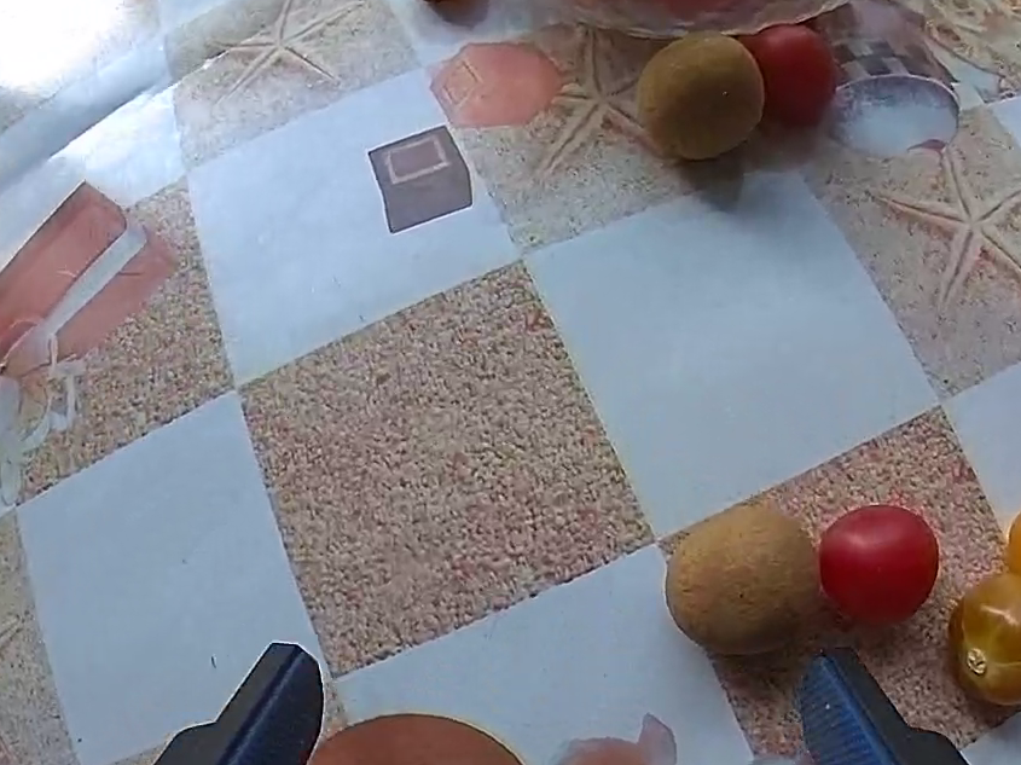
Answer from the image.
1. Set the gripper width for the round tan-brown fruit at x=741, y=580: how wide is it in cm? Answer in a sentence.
The estimated width of the round tan-brown fruit at x=741, y=580 is 2.6 centimetres.
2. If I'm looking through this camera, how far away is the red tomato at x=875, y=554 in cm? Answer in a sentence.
From where the picture was taken, the red tomato at x=875, y=554 is about 11.8 centimetres away.
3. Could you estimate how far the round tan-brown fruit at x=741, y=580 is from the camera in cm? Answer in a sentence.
Measured from the camera, the round tan-brown fruit at x=741, y=580 is 11.7 centimetres away.
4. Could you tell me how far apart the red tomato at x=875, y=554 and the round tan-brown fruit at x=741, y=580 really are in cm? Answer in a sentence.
The actual distance between the red tomato at x=875, y=554 and the round tan-brown fruit at x=741, y=580 is close to 2.5 centimetres.
